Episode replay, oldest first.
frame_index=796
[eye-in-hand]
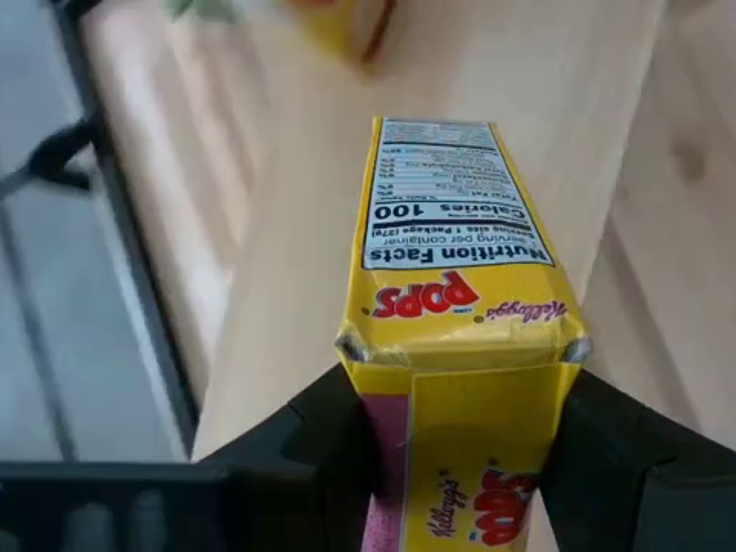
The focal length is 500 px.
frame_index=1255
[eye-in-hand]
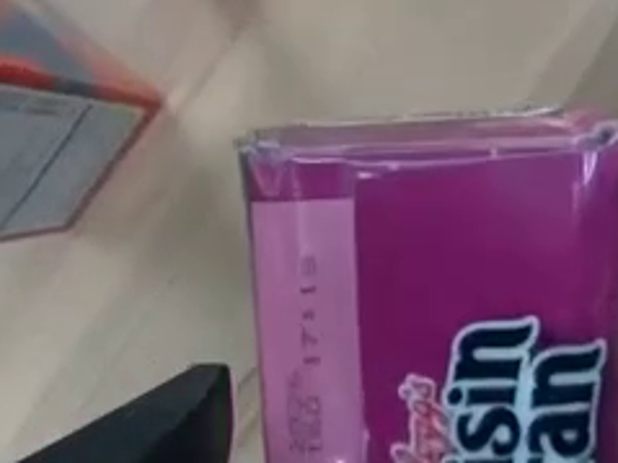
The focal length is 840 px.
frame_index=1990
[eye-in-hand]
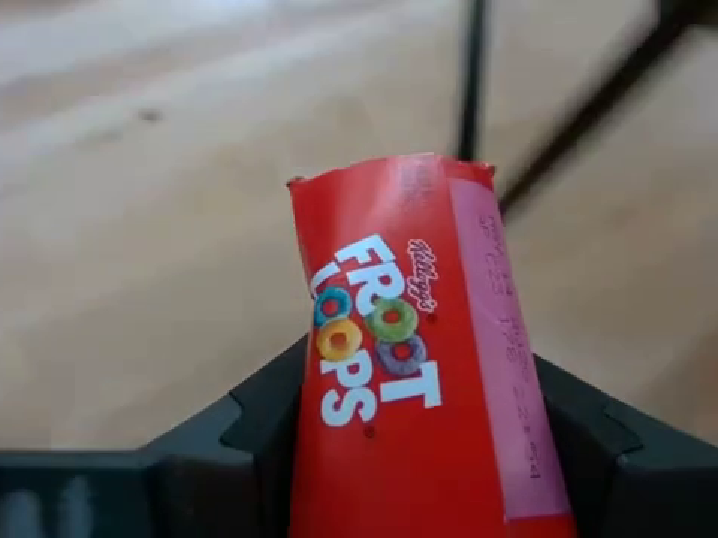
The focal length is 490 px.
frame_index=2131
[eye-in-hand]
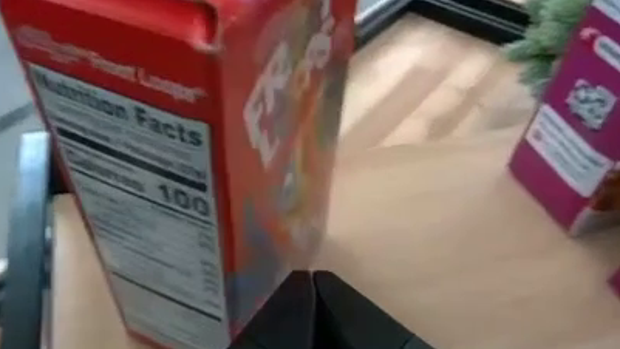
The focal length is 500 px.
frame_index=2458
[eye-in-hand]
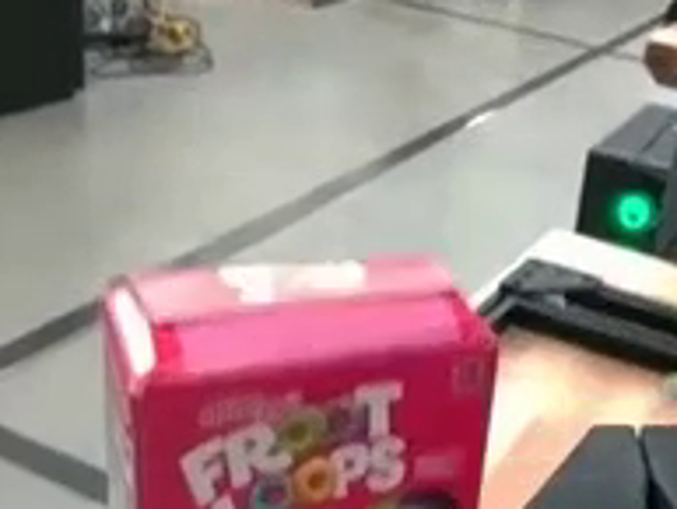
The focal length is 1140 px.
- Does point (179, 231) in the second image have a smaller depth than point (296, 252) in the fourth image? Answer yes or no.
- No
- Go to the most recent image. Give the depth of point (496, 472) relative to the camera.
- 64.5 centimetres
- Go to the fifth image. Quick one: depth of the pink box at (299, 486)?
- 23.2 centimetres
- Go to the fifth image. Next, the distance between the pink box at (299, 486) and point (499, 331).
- 57.1 centimetres
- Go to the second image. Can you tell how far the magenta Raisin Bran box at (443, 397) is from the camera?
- 8.5 centimetres
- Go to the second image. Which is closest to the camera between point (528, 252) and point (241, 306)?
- Point (528, 252)
